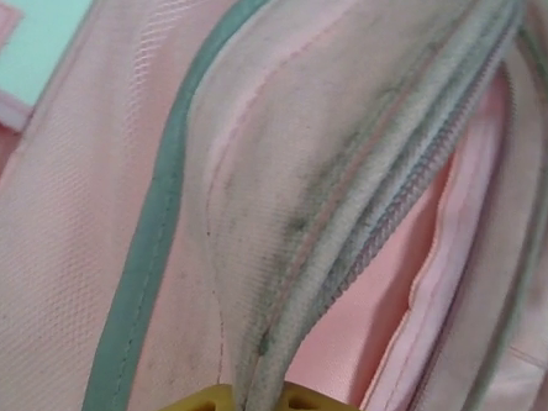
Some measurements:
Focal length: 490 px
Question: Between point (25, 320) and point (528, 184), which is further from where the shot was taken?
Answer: point (528, 184)

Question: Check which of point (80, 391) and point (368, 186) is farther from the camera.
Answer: point (80, 391)

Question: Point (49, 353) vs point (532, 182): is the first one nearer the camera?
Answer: yes

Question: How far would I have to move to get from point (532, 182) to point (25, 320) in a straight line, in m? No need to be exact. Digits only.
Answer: 0.18

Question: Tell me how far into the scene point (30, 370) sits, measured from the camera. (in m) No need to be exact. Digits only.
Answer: 0.15

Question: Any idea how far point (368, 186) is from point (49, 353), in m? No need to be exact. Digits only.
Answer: 0.12

